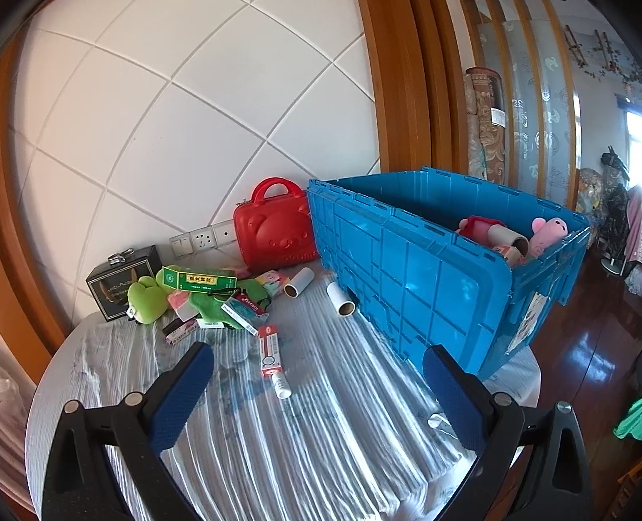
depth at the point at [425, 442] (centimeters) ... 29.8
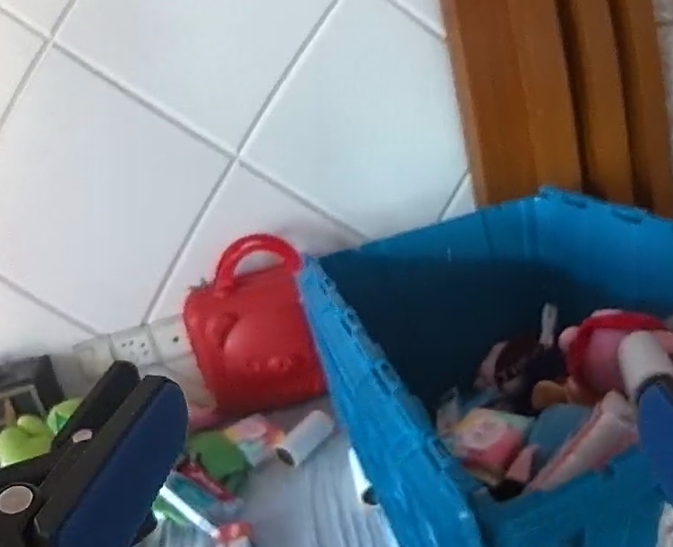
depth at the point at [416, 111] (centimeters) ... 104.2
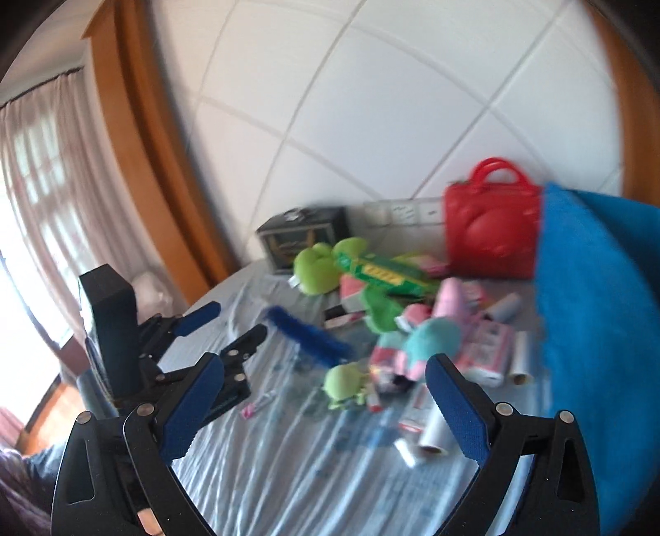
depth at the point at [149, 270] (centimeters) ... 149.0
